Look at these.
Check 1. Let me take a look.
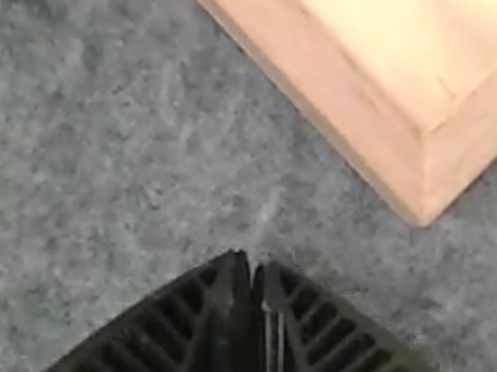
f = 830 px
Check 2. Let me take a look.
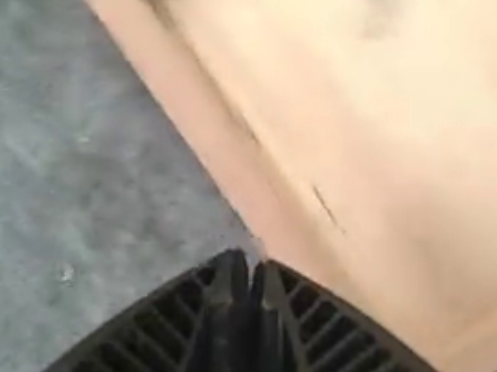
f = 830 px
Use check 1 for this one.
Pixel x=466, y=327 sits 14.3 cm from the camera.
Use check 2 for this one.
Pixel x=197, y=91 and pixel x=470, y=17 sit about 6.5 cm from each other.
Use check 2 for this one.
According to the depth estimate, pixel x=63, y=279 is 19.9 cm from the camera.
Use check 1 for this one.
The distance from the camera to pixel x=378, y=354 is 10.7 cm.
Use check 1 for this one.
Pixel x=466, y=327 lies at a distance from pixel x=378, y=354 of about 4.2 cm.
